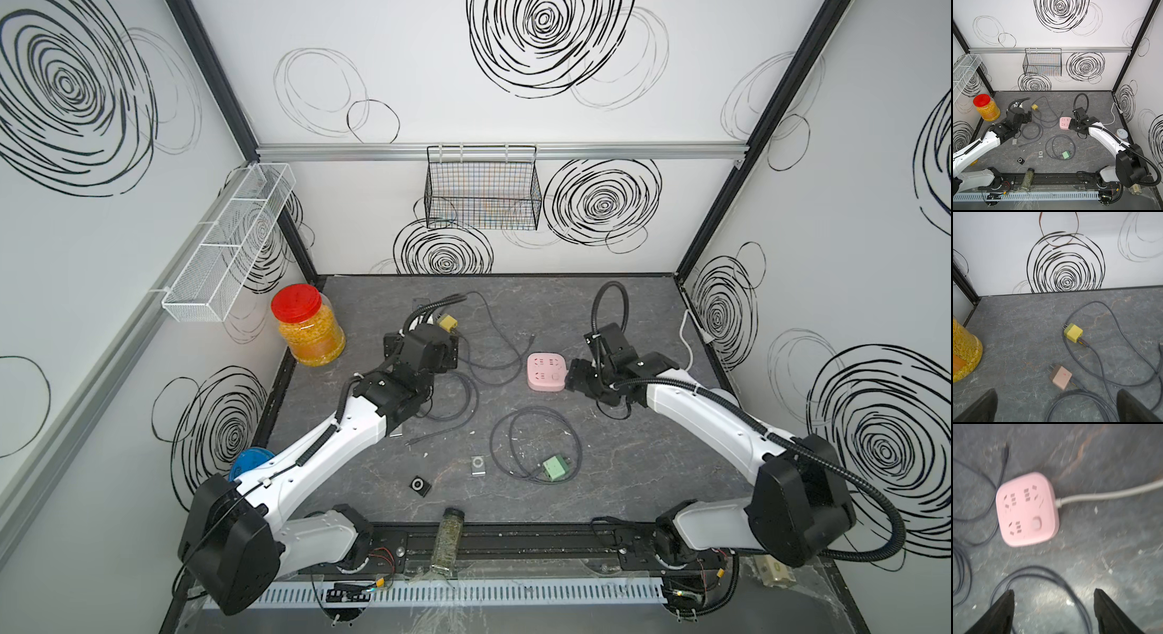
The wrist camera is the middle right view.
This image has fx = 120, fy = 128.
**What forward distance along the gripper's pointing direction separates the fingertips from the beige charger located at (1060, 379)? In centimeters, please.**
About 14.3 centimeters, forward only.

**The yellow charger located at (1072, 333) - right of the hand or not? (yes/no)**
yes

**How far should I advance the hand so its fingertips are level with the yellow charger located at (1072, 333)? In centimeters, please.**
Close to 25.0 centimeters.

